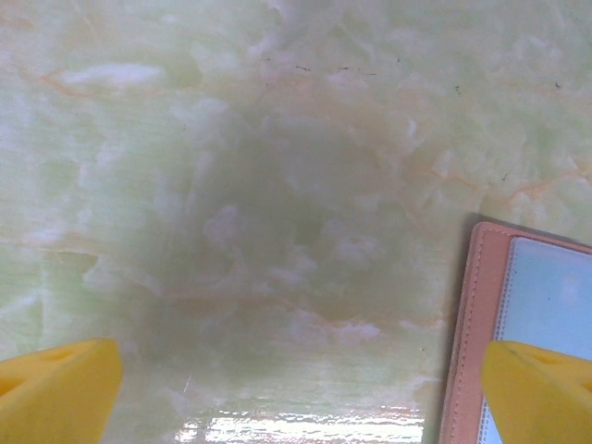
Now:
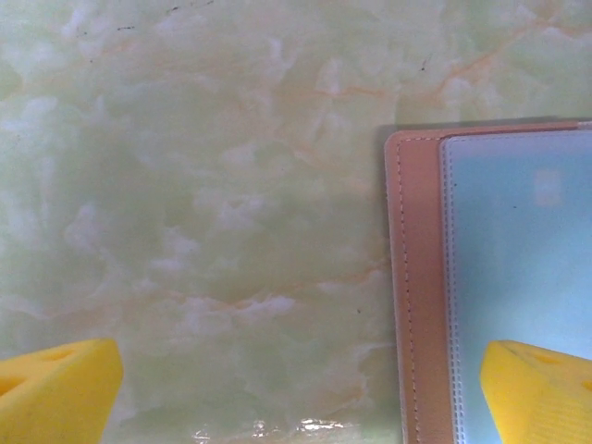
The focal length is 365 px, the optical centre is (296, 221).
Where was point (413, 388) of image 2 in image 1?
[448, 418]
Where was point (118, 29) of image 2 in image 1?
[297, 66]
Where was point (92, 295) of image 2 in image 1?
[214, 286]
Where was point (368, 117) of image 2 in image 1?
[462, 202]
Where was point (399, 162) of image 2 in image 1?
[478, 243]
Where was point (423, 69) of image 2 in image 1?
[504, 180]
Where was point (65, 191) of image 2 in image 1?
[214, 187]
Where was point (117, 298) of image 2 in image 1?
[235, 294]
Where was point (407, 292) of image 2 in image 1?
[461, 342]
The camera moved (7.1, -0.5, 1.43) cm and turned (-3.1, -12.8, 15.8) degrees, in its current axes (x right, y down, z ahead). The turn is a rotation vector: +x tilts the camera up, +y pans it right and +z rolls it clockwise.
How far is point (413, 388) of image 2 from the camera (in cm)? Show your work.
Match in image 1: (448, 418)
Lens distortion: small
Without the rotation = (448, 418) rotated by (3.1, 12.8, -15.8) degrees = (603, 354)
Shift in x = 603 - 413 = 190 px
Pixels from centre = 603 - 296 = 307 px
Depth = (focal length * move right - pixels from centre * move ahead) / shift = (365 * 7.1 - 307 * 1.43) / 190 = (2591.5 - 439.01) / 190 = 2152.49 / 190 = 11.3 cm
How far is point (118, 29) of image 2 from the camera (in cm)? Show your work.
Match in image 1: (297, 66)
Lens distortion: small
Without the rotation = (297, 66) rotated by (3.1, 12.8, -15.8) degrees = (333, 35)
Shift in x = 333 - 118 = 215 px
Pixels from centre = 333 - 296 = 37 px
Depth = (focal length * move right - pixels from centre * move ahead) / shift = (365 * 7.1 - 37 * 1.43) / 215 = (2591.5 - 52.91) / 215 = 2538.59 / 215 = 11.8 cm
